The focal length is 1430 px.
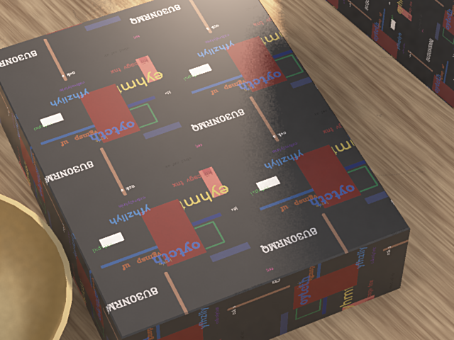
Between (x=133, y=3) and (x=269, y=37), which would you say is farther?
(x=133, y=3)

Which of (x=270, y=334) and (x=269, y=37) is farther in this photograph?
(x=269, y=37)

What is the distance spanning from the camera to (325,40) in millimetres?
923

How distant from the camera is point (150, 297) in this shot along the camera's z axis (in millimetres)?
731

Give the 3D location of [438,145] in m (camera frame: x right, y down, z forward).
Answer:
(0.128, -0.015, 0.868)

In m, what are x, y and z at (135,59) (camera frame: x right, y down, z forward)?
(-0.053, -0.064, 0.833)

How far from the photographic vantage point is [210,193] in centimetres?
77.2

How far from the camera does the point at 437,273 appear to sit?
2.658ft

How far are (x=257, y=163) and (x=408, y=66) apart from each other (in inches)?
6.49

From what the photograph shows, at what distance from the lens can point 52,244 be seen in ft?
2.515

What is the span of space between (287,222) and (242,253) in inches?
1.23

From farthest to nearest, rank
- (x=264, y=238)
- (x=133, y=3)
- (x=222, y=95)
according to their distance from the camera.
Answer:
(x=133, y=3) → (x=222, y=95) → (x=264, y=238)

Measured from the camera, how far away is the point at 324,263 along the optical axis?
2.449ft

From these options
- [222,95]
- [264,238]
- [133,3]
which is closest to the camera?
[264,238]

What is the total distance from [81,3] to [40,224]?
0.724 ft

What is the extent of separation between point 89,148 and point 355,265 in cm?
16.0

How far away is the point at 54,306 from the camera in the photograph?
0.761m

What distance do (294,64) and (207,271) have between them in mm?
154

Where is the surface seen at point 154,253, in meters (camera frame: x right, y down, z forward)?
(-0.038, 0.043, 0.748)

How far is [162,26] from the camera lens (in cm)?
84.9

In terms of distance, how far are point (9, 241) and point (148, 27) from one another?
0.155 meters

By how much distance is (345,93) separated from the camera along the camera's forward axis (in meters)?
0.894
